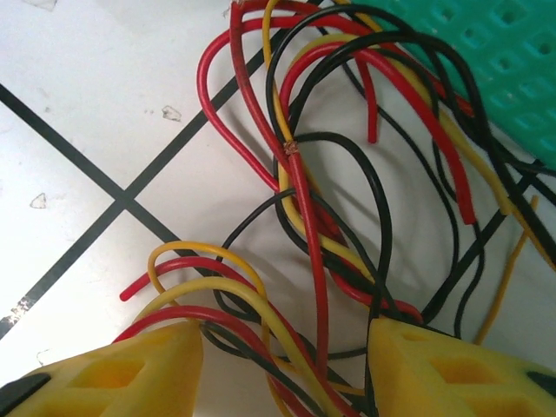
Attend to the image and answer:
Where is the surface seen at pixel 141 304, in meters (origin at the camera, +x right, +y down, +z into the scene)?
(-0.042, 0.028, 0.105)

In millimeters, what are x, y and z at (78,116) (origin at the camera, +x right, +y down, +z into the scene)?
(-63, -30, 107)

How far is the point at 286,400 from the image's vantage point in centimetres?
10.3

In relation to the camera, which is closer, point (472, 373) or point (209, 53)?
point (472, 373)

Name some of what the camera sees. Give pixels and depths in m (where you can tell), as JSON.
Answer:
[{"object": "teal basket", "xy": [486, 52], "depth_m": 0.098}, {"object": "cables", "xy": [377, 181]}]

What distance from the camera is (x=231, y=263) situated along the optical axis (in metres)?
0.11

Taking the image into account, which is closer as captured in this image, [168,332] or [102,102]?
[168,332]

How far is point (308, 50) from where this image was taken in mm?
101

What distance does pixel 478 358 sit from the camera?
6.9cm

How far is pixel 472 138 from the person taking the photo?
120mm

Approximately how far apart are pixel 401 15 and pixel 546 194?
0.271 ft

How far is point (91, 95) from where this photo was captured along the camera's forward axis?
10.8 cm

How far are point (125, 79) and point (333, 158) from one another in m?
0.07

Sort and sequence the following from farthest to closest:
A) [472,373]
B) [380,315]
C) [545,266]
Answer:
[545,266] > [380,315] > [472,373]

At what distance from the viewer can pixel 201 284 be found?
0.09 meters

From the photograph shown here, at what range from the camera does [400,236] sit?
0.12 metres

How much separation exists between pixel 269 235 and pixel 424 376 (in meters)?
0.06
